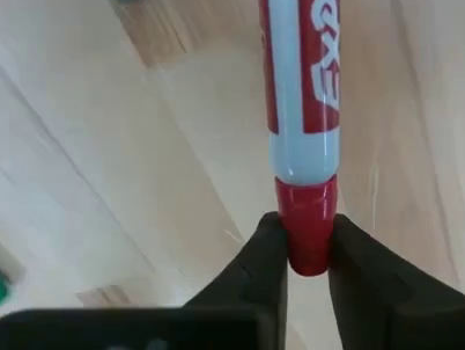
- If I wanted my jaws lined up with the red marker @ (301, 102), how far would I slide sideways?
- For the red marker @ (301, 102): 0.004 m to the left.
- Does the robot need to move its hand up or down, as its camera sees things, to point at the red marker @ (301, 102)?
- Direction: up.
- Can you tell how far the red marker @ (301, 102) is from the camera?
- 0.081 m, roughly.
